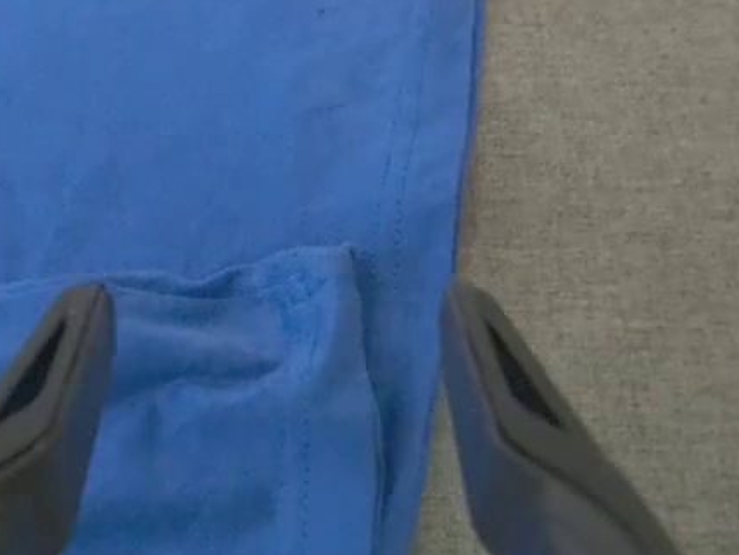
the depth at the point at [254, 327], in cm? Round it. Spell it out.
Answer:
Eighteen centimetres
How much distance separates the camera from the point at [76, 127], in cm? Round it. Spell it out.
Answer:
Twenty-one centimetres
For this image, determine the depth of the point at [297, 341]. (in cm) Round it. Spell it out.
Answer:
Eighteen centimetres
How far from the camera would you say the point at [239, 502] is, in cm? Round it. Spell it out.
Answer:
Sixteen centimetres
Which would the camera see as farther away: the point at [37, 204] or the point at [344, 421]?
Answer:
The point at [37, 204]
Between the point at [76, 127] and the point at [297, 341], how far is it, in cm? Round it. Spell it out.
Answer:
Eight centimetres
